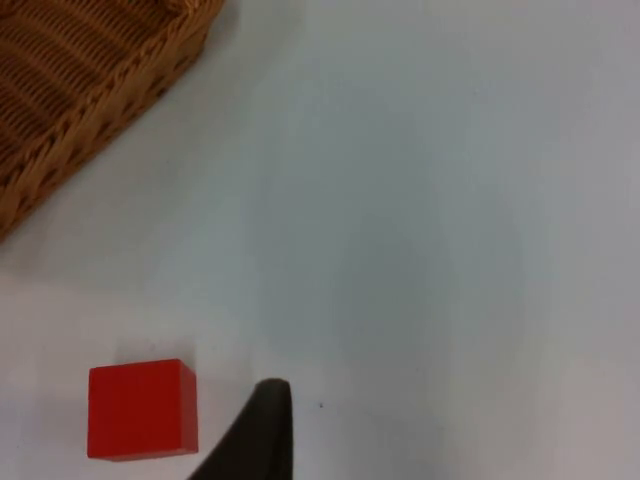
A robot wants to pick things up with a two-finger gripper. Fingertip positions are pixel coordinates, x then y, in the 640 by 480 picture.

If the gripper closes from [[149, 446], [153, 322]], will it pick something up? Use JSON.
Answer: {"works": false, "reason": "finger_hits_object"}

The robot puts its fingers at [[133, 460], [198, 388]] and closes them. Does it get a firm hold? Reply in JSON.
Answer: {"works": false, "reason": "too_narrow"}

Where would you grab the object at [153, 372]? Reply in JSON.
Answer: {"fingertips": [[86, 423], [212, 407]]}

